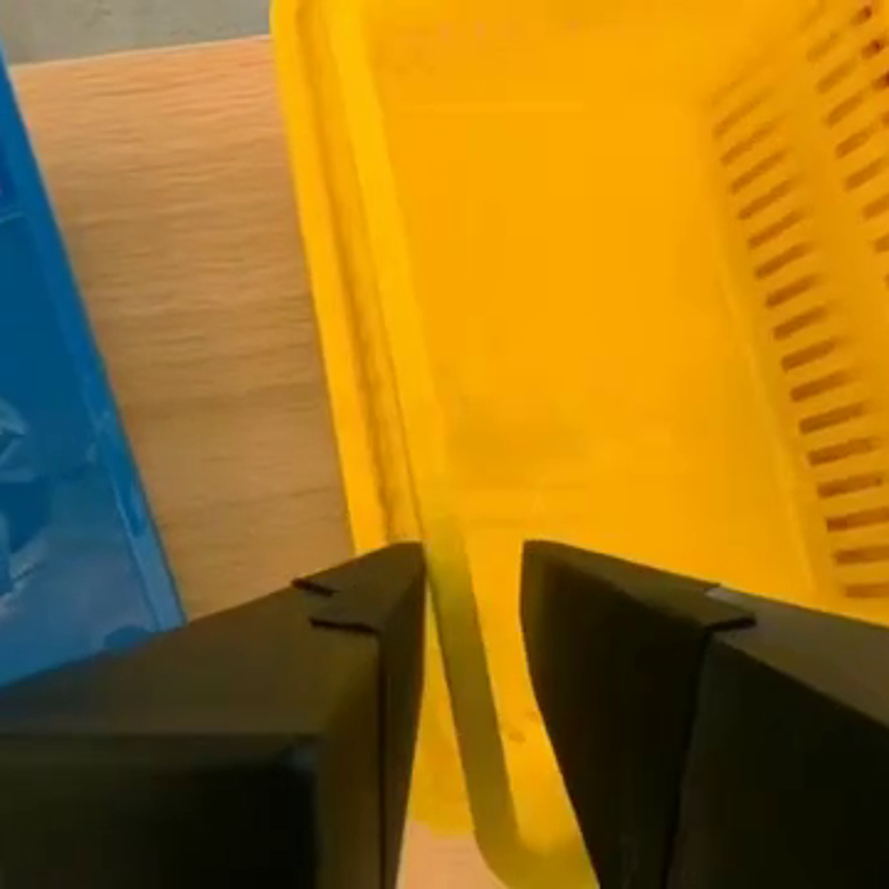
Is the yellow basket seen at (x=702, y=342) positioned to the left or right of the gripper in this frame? Right, no doubt.
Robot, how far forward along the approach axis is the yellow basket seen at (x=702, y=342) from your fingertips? Around 10.3 centimeters forward.
